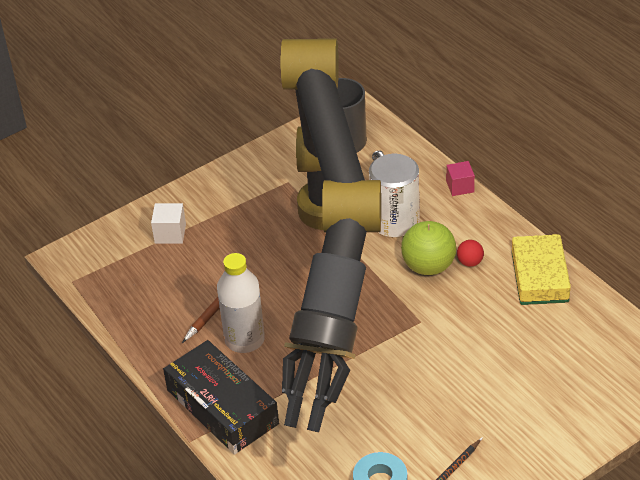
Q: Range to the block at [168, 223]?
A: 2.28 meters
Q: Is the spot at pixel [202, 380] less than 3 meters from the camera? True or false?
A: true
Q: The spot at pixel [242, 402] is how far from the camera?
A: 2.02 meters
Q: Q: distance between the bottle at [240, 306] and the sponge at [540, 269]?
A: 0.44 meters
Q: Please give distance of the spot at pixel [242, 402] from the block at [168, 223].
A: 0.38 meters
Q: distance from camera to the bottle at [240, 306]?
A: 2.08 meters
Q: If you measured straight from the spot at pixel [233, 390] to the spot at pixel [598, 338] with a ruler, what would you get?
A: 0.52 meters
